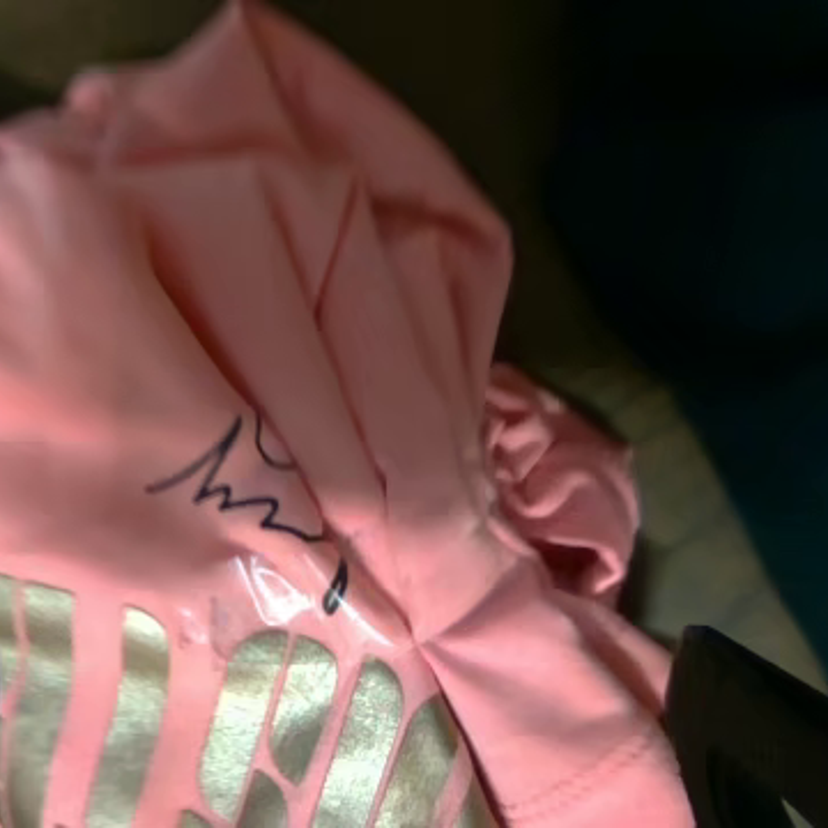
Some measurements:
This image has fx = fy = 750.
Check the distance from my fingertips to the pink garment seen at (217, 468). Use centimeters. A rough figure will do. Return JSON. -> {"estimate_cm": 4}
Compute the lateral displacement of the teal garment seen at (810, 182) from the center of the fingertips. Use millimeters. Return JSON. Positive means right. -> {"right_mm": 79}
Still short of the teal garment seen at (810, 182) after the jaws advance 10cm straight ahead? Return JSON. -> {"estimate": false}
